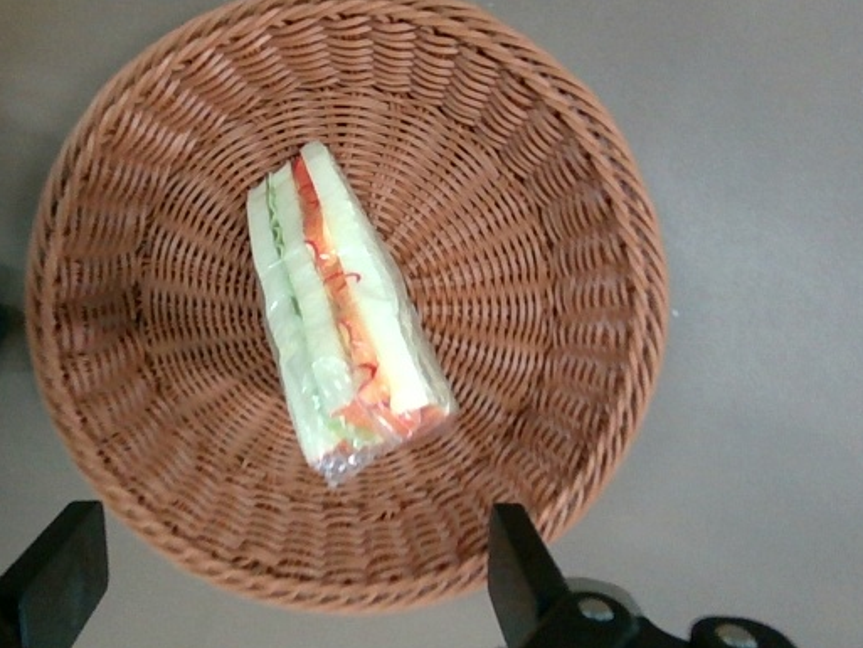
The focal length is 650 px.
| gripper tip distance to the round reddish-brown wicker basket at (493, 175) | 21.5 centimeters. |
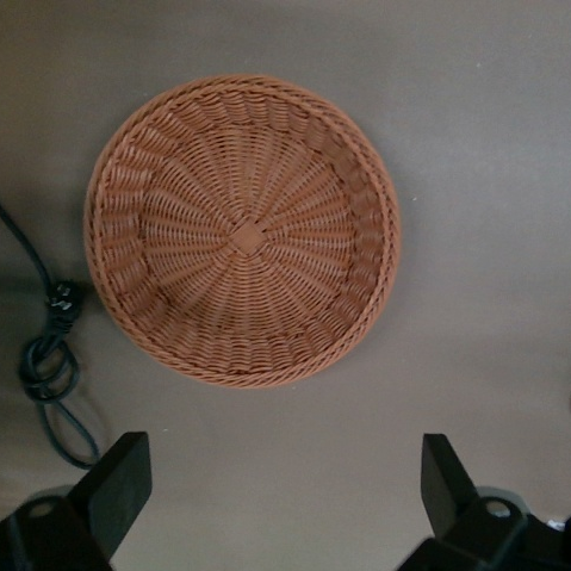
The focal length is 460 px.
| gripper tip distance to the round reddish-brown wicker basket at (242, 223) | 33.4 centimeters. |
